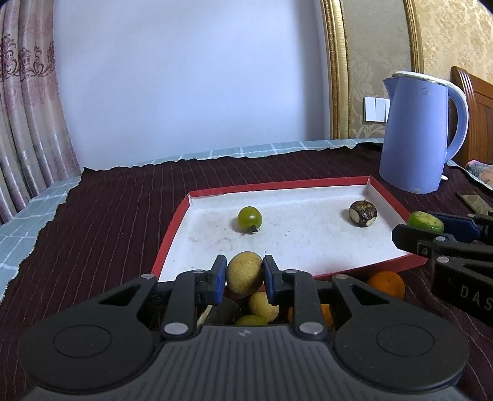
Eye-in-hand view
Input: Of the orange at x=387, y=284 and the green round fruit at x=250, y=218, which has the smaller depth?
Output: the orange
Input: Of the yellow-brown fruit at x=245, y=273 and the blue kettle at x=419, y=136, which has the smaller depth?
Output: the yellow-brown fruit
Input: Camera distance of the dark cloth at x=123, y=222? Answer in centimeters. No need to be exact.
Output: about 37 cm
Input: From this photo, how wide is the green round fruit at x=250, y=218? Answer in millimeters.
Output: about 34 mm
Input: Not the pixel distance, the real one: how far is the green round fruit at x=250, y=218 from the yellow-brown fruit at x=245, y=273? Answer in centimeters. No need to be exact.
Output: about 18 cm
